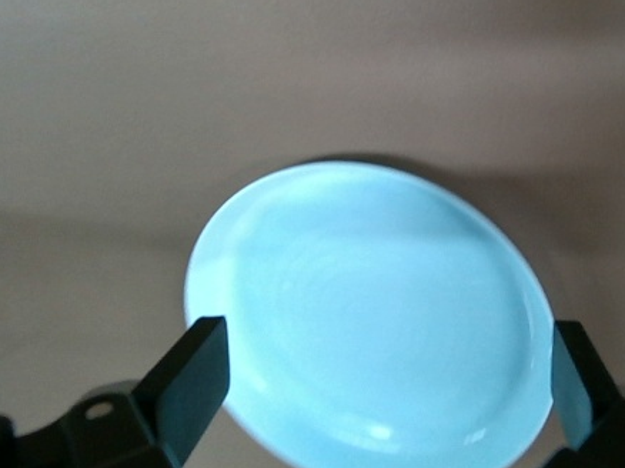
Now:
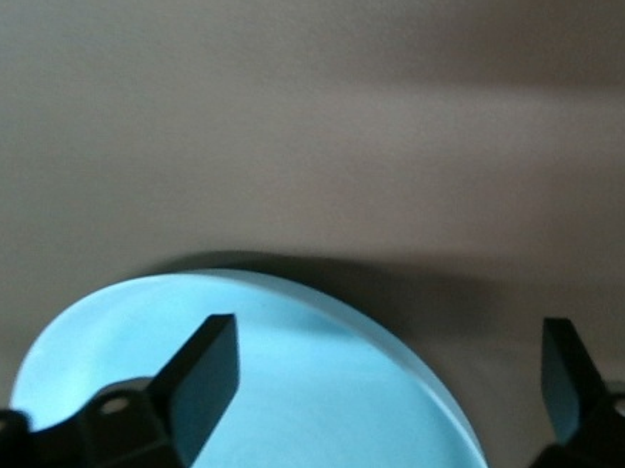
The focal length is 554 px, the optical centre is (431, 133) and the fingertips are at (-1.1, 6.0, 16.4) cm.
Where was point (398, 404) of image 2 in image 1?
[473, 256]
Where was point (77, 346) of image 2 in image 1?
[227, 237]
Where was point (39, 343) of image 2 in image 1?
[202, 237]
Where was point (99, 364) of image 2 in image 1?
[243, 250]
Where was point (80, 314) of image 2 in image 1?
[229, 211]
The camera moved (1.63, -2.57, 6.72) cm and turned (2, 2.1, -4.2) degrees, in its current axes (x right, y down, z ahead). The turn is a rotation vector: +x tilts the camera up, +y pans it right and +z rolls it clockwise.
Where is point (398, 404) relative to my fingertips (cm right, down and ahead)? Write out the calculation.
Match in image 1: (473, 256)
Lens distortion: small
With the camera's turn undone = (473, 256) rotated by (-2, -2.1, 4.2) degrees = (443, 278)
Shift in y = 278 - 404 = -126 px
Pixels from centre = 278 - 133 = 145 px
Depth = (focal length * move down - pixels from centre * move ahead) / shift = (554 * (-2.57) - 145 * 6.72) / (-126) = (-1423.78 - 974.4) / (-126) = -2398.18 / (-126) = 19.0 cm
Right of the camera = (x - centre x) * depth / focal length = (398 - 431) * 19.0 / 554 = -1.1 cm
Down from the camera = (y - centre y) * depth / focal length = (404 - 133) * 19.0 / 554 = 9.3 cm
Offset = (right, down, depth) - fingertips = (-1.1, 9.3, 19.0) - (-1.1, 6.0, 16.4) = (0.0, 3.3, 2.6) cm
Would the fingertips close on that exact spot? no
